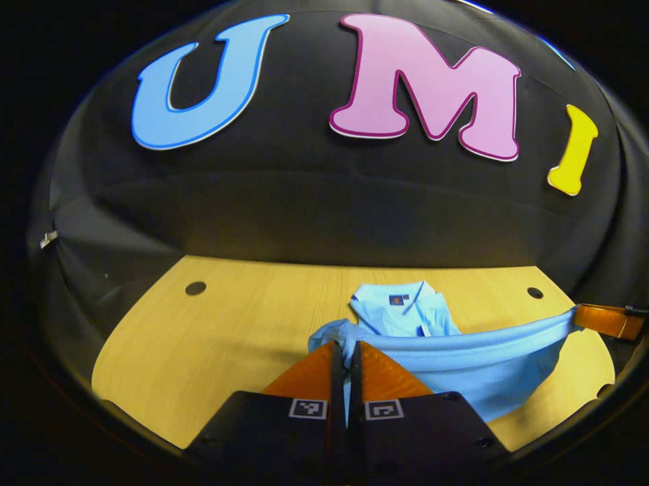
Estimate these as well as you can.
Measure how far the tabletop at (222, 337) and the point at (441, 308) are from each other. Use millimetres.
about 403 mm
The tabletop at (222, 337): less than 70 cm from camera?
yes
